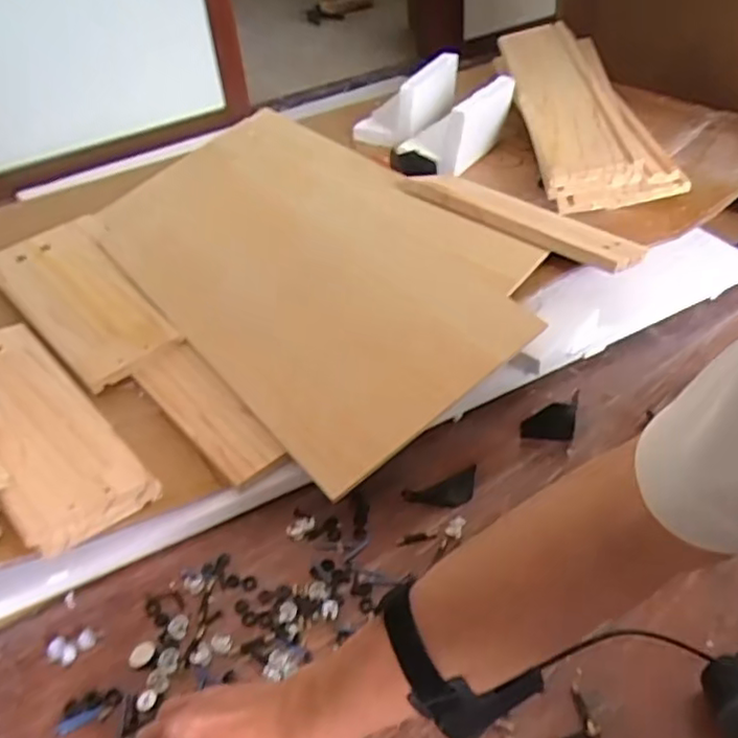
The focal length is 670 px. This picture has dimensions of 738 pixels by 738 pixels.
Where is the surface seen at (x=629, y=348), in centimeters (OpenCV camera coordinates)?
(31.0, -2.4, 79.8)

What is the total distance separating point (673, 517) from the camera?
276mm

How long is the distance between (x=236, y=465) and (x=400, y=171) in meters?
0.467

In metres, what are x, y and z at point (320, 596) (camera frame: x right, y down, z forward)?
(-0.042, 0.198, 0.584)

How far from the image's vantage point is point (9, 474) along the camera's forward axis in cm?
57.2

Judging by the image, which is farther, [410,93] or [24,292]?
[410,93]

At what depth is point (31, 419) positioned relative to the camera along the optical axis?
631 millimetres

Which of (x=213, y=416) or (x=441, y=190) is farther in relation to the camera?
(x=441, y=190)

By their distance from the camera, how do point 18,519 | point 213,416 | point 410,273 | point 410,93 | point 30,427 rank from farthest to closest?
point 410,93, point 410,273, point 213,416, point 30,427, point 18,519

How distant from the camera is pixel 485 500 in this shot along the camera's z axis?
0.652 metres

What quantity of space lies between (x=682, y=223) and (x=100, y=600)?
822 millimetres

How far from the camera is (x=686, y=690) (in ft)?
1.646

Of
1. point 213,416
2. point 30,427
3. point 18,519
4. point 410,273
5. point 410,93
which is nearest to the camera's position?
point 18,519

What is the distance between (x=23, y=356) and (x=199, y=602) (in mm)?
328

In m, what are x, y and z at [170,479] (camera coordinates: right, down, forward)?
(-0.191, 0.106, 0.648)

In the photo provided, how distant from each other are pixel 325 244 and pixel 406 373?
0.223 m

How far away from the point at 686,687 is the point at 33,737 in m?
0.493

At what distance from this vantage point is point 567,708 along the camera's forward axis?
0.494m

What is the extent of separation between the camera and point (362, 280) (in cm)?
78.9

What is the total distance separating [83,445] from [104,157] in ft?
2.755

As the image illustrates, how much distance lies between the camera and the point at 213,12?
139.3 centimetres

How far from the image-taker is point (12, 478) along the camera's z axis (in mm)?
571

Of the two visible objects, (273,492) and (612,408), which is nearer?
(273,492)
